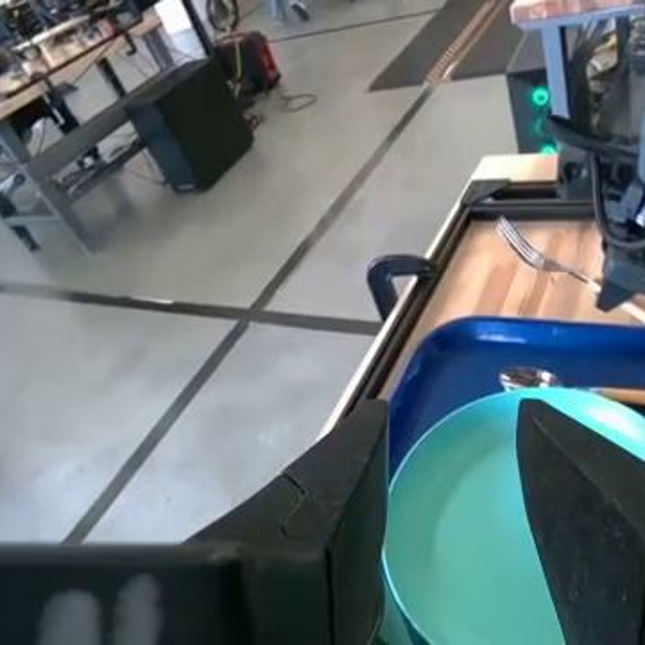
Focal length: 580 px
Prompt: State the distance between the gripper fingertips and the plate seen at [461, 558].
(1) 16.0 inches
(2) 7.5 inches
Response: 1

